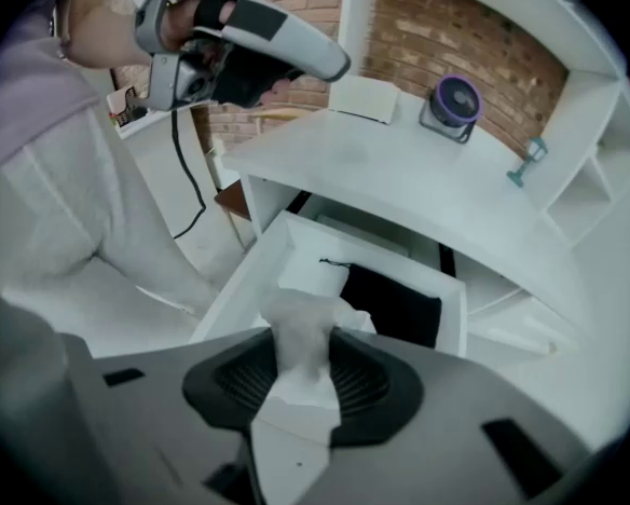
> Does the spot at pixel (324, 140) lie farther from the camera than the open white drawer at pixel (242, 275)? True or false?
false
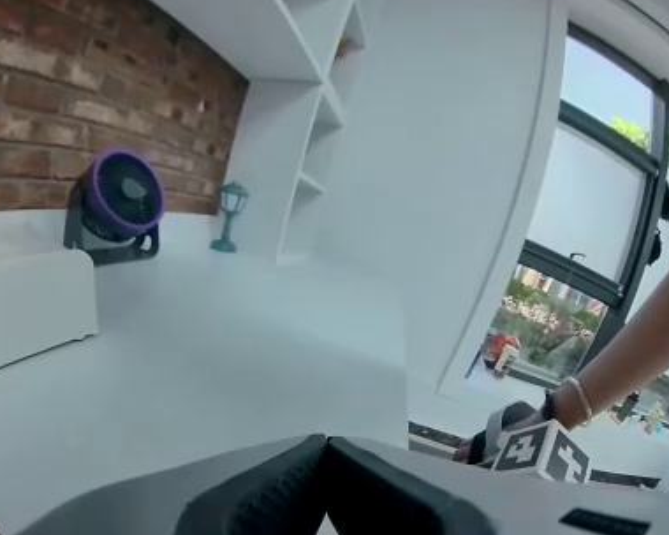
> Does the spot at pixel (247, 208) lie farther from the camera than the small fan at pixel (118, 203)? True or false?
true
